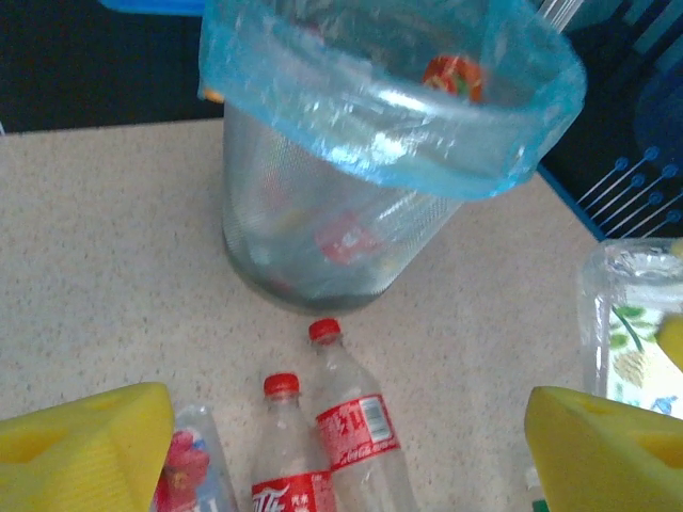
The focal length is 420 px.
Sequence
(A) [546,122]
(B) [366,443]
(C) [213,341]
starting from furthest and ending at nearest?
(C) [213,341] → (B) [366,443] → (A) [546,122]

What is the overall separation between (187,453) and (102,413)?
0.815 ft

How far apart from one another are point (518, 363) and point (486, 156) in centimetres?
33.3

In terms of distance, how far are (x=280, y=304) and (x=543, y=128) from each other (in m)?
0.289

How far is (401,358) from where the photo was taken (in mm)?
444

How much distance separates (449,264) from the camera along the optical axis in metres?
0.546

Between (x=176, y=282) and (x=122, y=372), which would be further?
(x=176, y=282)

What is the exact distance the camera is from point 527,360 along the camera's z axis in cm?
49.4

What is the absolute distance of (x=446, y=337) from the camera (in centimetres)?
47.8

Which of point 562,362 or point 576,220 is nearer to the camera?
point 562,362

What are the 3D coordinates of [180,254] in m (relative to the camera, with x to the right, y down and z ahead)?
(-0.169, -0.001, 0.437)

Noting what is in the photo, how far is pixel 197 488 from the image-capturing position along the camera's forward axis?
27.9cm

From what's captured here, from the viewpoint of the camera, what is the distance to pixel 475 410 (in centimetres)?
43.6

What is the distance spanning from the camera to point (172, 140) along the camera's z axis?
52.5 cm

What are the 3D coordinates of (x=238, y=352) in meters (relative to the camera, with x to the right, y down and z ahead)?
(-0.099, 0.093, 0.397)

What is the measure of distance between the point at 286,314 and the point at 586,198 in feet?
1.913

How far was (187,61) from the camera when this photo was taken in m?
0.487
